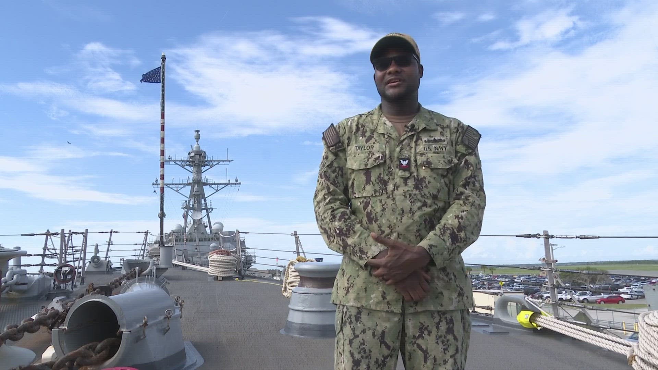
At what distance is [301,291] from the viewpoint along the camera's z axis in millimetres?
3434

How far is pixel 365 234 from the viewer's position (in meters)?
1.37

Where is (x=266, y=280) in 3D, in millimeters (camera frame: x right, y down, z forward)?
(-1041, 1595, 7750)

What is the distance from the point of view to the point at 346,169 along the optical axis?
1538mm

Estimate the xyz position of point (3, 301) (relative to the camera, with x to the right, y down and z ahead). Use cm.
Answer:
(-388, 139, 554)

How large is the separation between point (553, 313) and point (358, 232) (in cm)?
318

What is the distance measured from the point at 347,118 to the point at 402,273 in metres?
0.60

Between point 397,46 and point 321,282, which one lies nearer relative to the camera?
point 397,46

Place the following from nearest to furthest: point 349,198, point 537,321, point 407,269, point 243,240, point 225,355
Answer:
point 407,269 < point 349,198 < point 225,355 < point 537,321 < point 243,240

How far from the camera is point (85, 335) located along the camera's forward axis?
2430 mm

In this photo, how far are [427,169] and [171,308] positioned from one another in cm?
179

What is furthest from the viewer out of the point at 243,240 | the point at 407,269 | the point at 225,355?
the point at 243,240

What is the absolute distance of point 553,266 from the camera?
3.70m

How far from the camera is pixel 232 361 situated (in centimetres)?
281

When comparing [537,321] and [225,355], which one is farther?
[537,321]

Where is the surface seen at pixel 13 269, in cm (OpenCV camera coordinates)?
(-404, 108, 595)

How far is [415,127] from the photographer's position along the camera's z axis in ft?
5.03

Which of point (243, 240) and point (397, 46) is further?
point (243, 240)

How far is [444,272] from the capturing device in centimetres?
141

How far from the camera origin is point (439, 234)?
1.34 metres

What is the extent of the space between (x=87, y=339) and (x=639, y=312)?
299cm

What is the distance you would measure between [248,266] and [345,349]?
876cm

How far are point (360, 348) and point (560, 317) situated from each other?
3.14m
